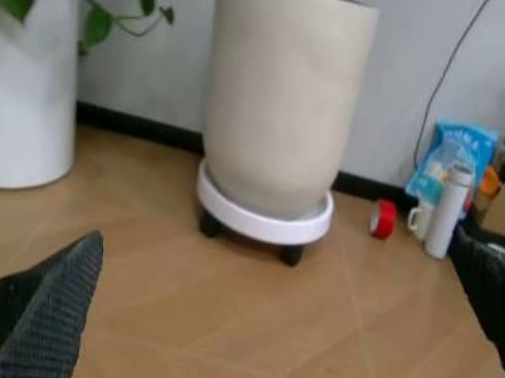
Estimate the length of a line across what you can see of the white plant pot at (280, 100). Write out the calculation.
Real size ≈ 36.4 cm
Opposite edges: (210, 83), (351, 119)
Size in the image = √((351 - 210)² + (119 - 83)²) = 146 px
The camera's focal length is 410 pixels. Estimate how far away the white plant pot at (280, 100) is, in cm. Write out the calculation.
Depth = focal length × real size / size in the image = 410 × 36.4 / 146 = 102.2 cm
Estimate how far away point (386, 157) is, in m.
1.52
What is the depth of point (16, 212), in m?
1.05
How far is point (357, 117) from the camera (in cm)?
148.7
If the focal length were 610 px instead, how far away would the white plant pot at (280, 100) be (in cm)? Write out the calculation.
Depth = focal length × real size / size in the image = 610 × 36.4 / 146 = 152.1 cm
